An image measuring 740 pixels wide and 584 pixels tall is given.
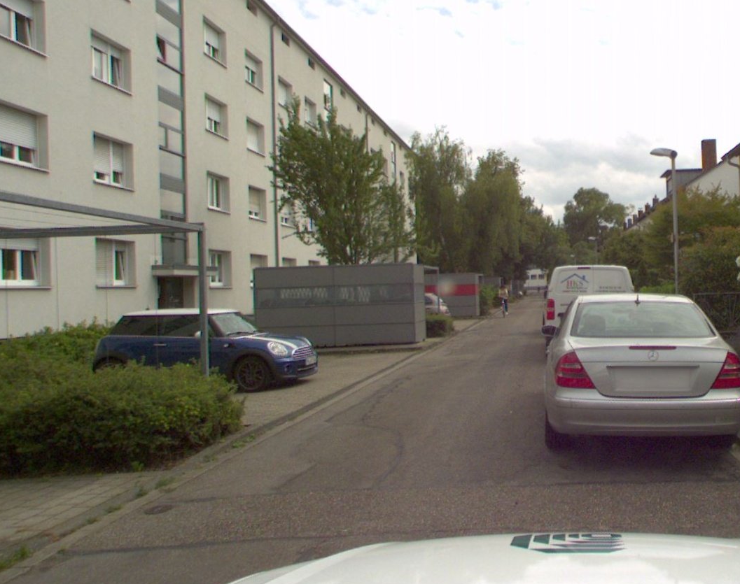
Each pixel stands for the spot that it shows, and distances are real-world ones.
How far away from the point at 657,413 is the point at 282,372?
821cm

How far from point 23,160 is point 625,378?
1789 cm

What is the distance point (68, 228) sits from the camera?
28.5 ft

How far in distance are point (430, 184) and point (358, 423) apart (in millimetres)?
43530

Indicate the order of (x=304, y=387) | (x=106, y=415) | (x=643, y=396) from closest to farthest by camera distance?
(x=643, y=396)
(x=106, y=415)
(x=304, y=387)

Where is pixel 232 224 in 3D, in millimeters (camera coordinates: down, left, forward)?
(-2589, 4786, 28550)

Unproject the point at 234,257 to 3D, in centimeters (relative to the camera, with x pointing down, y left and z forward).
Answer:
(-133, 473, 2865)

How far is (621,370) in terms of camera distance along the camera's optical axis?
205 inches

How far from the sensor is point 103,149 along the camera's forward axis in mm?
21760

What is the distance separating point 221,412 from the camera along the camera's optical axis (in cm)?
771

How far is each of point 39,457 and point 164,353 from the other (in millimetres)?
5684

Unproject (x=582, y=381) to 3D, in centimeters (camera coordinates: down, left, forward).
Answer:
(73, -173, 530)

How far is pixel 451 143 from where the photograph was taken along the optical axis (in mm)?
50058

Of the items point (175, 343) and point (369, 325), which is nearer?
point (175, 343)

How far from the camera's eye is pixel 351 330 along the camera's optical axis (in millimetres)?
19973

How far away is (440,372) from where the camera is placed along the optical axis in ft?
41.5

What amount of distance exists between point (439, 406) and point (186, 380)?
9.93 ft

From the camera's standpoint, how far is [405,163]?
6027 cm

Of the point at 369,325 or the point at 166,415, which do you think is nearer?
the point at 166,415

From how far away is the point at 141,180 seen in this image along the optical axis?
2297 centimetres

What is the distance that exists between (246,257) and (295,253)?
5289 mm

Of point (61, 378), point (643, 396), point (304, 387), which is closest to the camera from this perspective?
point (643, 396)

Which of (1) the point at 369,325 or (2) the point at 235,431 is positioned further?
(1) the point at 369,325
